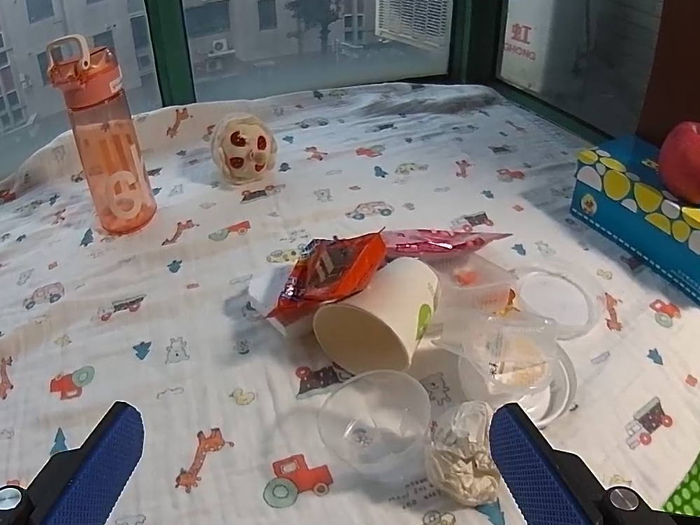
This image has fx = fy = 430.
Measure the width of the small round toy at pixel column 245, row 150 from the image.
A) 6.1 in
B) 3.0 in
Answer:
B
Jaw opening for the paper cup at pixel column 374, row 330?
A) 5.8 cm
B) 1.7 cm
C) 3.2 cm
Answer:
A
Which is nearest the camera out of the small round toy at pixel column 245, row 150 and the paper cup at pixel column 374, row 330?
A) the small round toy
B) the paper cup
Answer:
B
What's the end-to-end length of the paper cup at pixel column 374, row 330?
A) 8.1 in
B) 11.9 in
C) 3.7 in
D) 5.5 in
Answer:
C
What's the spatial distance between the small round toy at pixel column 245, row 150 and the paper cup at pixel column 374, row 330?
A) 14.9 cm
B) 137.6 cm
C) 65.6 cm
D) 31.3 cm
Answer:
D
